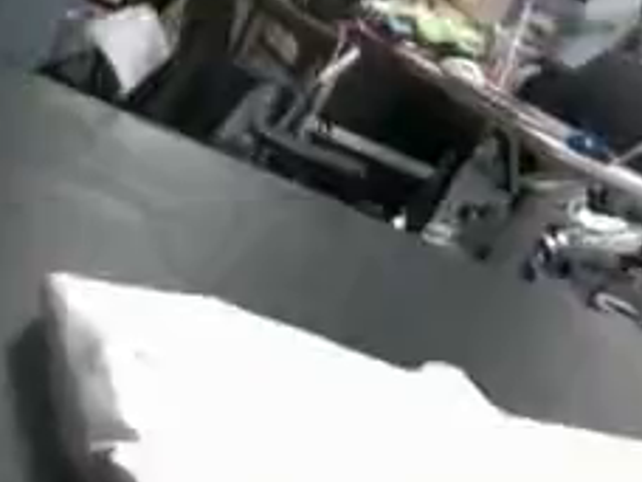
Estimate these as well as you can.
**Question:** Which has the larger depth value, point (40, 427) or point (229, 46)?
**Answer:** My answer is point (229, 46).

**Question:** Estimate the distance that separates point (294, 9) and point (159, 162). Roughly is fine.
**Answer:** roughly 209 cm

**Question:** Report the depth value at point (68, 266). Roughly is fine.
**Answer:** Point (68, 266) sits about 34 cm away.

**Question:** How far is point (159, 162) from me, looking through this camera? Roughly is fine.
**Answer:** Approximately 52 cm.

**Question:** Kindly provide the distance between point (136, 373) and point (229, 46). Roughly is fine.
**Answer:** roughly 142 cm

